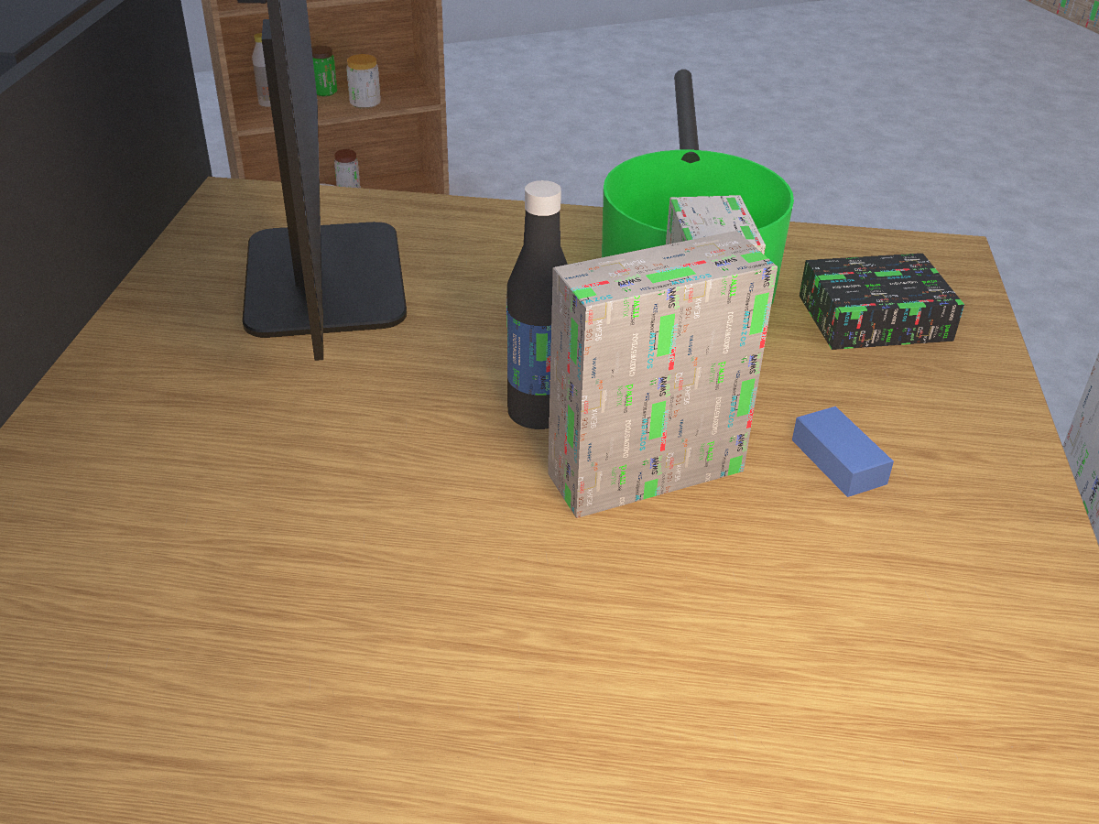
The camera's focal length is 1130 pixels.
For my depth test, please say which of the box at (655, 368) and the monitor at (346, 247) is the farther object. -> the monitor
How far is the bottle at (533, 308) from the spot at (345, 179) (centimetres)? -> roughly 220.3 cm
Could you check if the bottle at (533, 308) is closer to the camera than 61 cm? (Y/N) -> N
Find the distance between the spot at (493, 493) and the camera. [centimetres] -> roughly 97.7 cm
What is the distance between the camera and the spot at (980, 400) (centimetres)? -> roughly 109.8 cm
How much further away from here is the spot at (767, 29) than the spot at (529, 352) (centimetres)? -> roughly 323.3 cm
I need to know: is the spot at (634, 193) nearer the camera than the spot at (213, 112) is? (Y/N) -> Y
